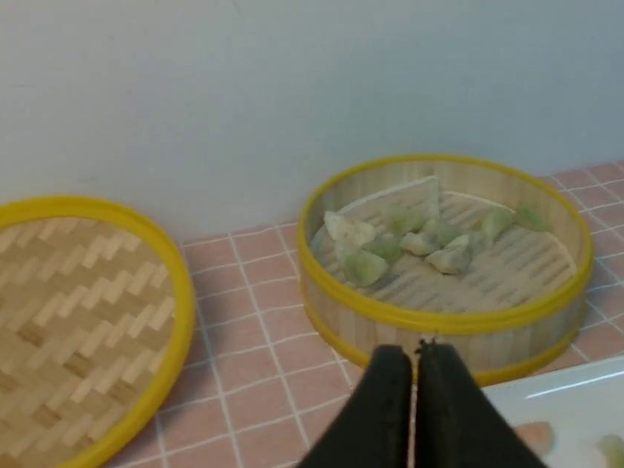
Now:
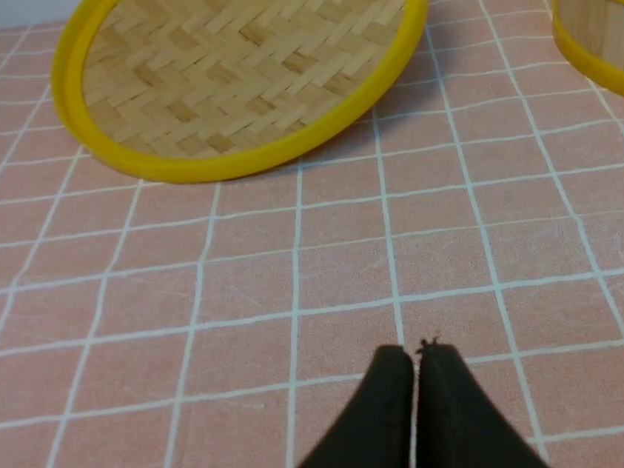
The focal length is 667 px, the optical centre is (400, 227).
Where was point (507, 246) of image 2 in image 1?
out of view
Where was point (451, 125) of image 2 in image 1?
[224, 412]
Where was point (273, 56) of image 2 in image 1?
[54, 358]
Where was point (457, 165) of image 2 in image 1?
[231, 456]
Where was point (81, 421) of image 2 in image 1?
out of view
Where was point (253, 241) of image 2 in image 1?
out of view
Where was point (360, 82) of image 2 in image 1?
[141, 392]
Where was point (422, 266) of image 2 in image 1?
out of view
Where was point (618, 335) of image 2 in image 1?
out of view
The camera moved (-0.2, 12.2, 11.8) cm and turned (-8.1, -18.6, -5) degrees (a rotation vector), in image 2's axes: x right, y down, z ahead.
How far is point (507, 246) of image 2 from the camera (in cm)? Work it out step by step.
Same point in image 1: out of view, so can't triangulate
Depth ≈ 32.9 cm
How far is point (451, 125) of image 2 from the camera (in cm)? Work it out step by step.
Same point in image 1: (224, 412)
Lens distortion: small
Corrected for the turn = (224, 412) rotated by (8.1, 18.6, 5) degrees = (436, 303)
Shift in y = 303 - 125 = 178 px
Pixels from centre = 303 - 227 = 76 px
Depth = (focal length × move down - pixels from centre × move ahead) / shift = (667 × 12.2 - 76 × 11.8) / 178 = (8137.4 - 896.8) / 178 = 7240.6 / 178 = 40.7 cm
